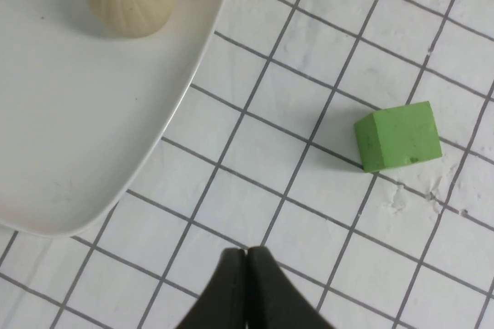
The green cube: how wide? 0.048 m.
depth of the green cube 0.241 m.
